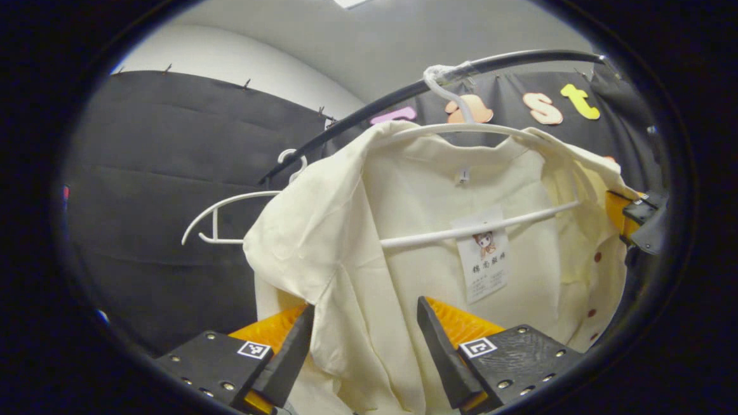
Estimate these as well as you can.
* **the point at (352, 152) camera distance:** 14.0cm
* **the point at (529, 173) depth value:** 15.6cm
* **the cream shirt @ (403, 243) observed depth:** 15.8cm
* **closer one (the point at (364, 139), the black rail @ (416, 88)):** the point at (364, 139)
